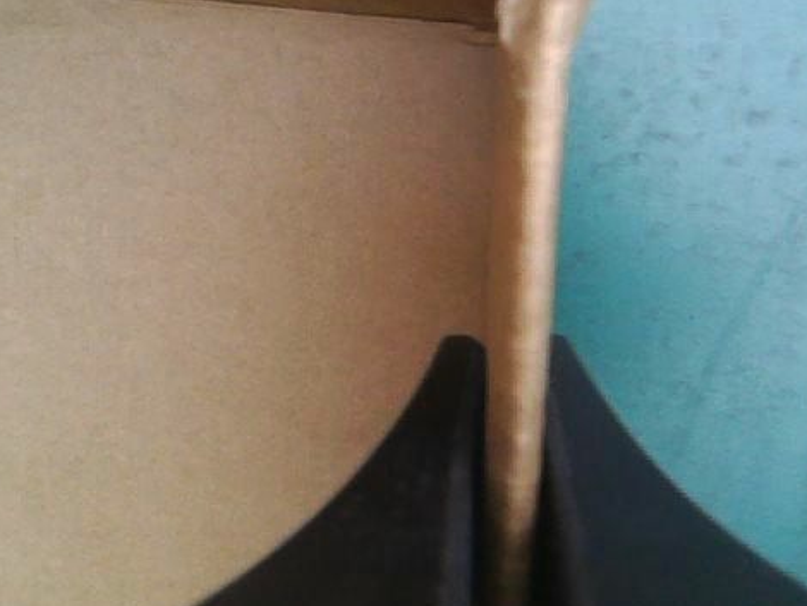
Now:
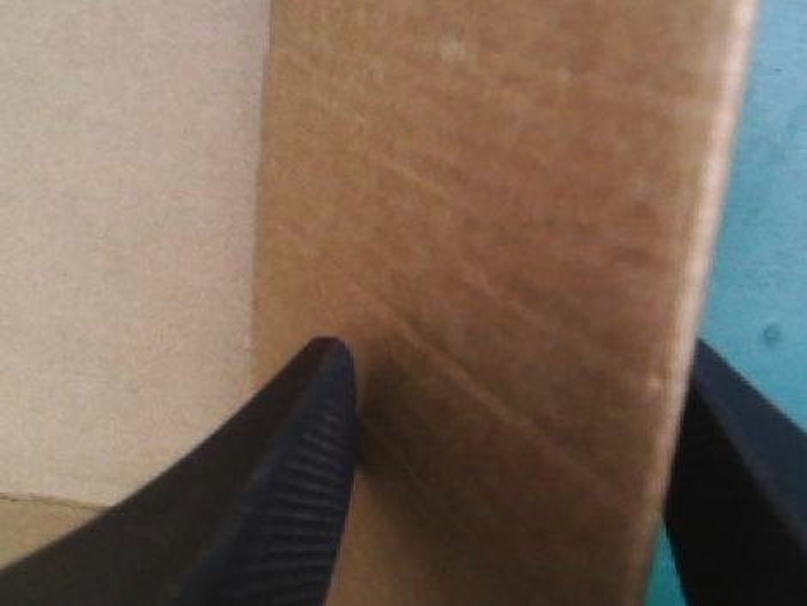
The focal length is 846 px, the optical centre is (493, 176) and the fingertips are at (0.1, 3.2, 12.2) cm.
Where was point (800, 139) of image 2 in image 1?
[717, 383]
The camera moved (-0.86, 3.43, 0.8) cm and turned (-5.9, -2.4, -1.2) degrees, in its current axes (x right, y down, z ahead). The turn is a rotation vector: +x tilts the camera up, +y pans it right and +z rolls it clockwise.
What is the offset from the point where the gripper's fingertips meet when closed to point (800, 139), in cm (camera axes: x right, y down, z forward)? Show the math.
In image 1: (717, 383)
Lens distortion: small
With the camera's turn undone = (717, 383) rotated by (5.9, 2.4, 1.2) degrees = (747, 299)
Parallax in y = 299 − 139 = 160 px
Pixels from centre = 299 − 176 = 123 px
Depth = (focal length × move down − pixels from centre × move ahead) / parallax = (846 × 3.43 − 123 × 0.8) / 160 = (2901.78 − 98.4) / 160 = 2803.38 / 160 = 17.5 cm
Right of the camera = (x − centre x) × depth / focal length = (800 − 493) × 17.5 / 846 = 6.4 cm
Down from the camera = (y − centre y) × depth / focal length = (139 − 176) × 17.5 / 846 = -0.8 cm
Offset = (right, down, depth) − fingertips = (6.4, -0.8, 17.5) − (0.1, 3.2, 12.2) = (6.3, -4.0, 5.3) cm
Between the fingers? no
